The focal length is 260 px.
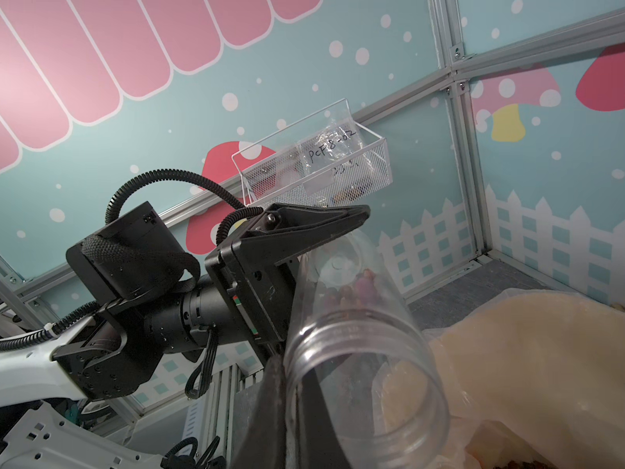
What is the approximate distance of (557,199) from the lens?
510mm

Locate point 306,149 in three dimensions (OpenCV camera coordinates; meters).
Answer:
(-0.013, -0.155, 0.510)

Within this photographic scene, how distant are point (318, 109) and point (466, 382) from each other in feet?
1.574

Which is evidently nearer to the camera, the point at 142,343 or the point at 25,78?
the point at 142,343

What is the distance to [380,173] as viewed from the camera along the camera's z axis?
0.449m

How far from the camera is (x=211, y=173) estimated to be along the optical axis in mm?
531

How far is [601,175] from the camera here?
0.432m

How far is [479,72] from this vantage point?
498mm

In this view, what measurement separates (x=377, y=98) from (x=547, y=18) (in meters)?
0.260

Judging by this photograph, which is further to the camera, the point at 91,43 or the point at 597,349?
the point at 91,43

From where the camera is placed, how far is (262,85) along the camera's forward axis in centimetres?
49.9

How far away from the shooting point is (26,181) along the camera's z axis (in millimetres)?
459

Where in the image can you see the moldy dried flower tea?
[353,290]

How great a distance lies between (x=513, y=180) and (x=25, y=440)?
862 mm

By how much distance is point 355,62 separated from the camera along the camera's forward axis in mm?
525

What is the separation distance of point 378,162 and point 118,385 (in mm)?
417

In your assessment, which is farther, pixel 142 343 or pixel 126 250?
pixel 142 343

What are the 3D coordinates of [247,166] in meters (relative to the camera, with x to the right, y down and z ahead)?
(-0.139, -0.133, 0.538)
